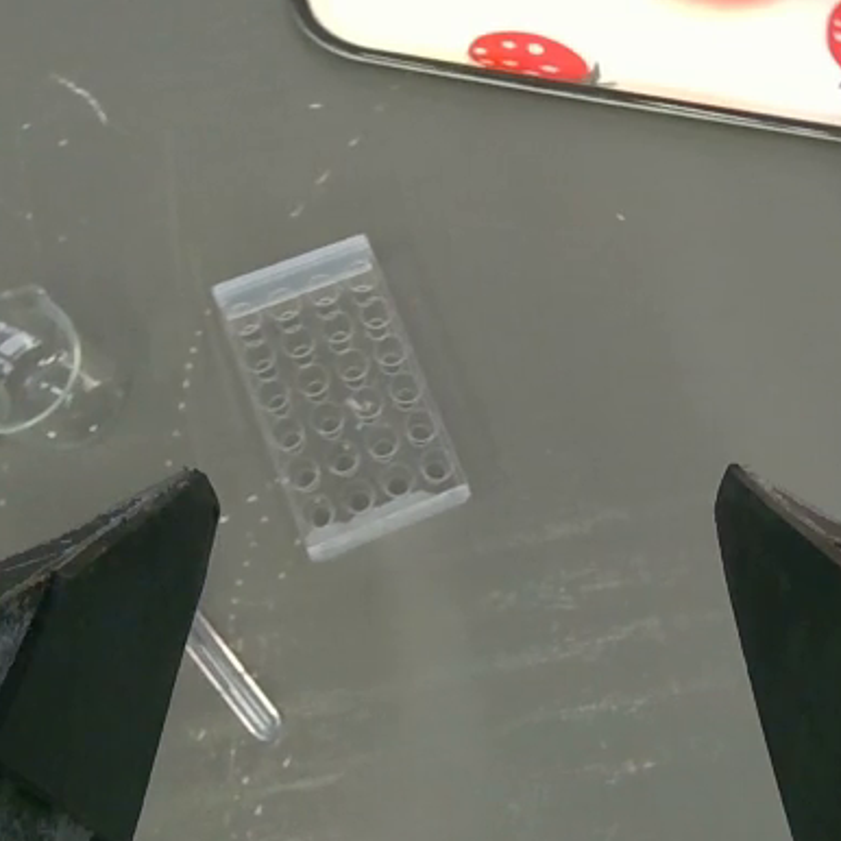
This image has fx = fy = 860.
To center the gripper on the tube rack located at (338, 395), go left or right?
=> left
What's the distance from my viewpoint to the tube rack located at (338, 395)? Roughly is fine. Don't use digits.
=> sixteen inches
